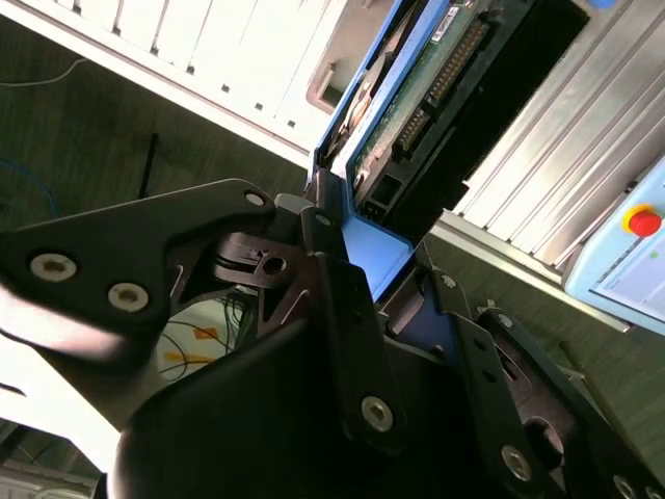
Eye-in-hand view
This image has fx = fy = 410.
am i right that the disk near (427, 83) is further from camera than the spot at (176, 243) yes
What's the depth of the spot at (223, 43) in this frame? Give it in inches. approximately 16.6 inches
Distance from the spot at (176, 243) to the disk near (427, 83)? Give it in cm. approximately 8.4 centimeters
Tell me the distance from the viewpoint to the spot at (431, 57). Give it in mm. approximately 127 millimeters
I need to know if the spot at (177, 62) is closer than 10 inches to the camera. no
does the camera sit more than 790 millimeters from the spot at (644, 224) no
